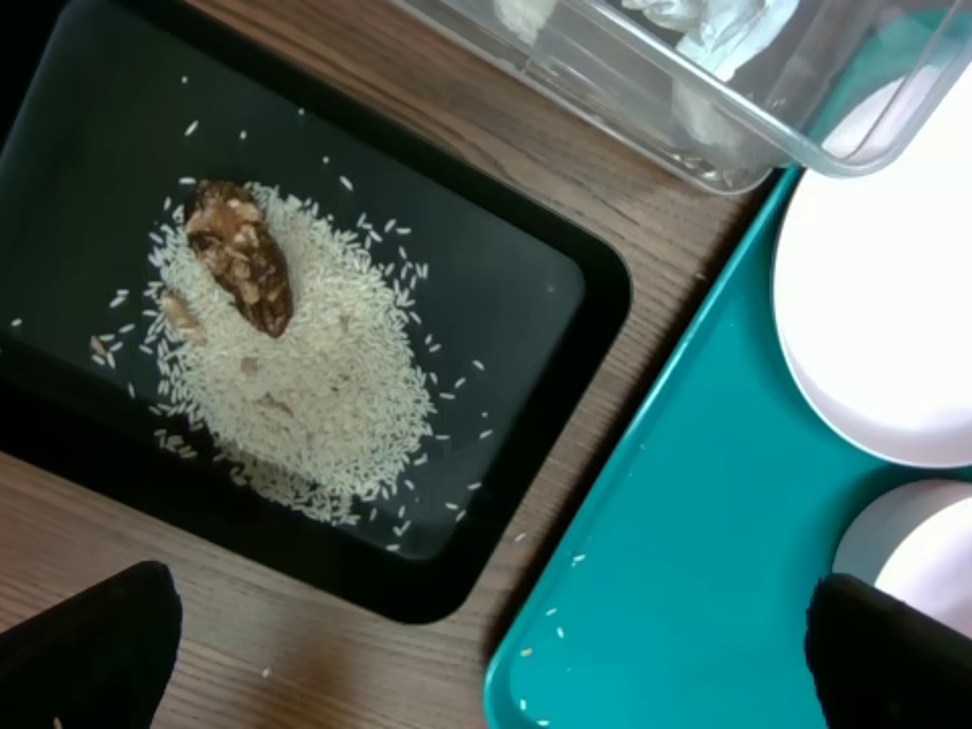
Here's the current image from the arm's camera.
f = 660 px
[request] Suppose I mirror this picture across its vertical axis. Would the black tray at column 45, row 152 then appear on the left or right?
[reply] right
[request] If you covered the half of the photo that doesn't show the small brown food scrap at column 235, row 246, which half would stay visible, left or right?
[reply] left
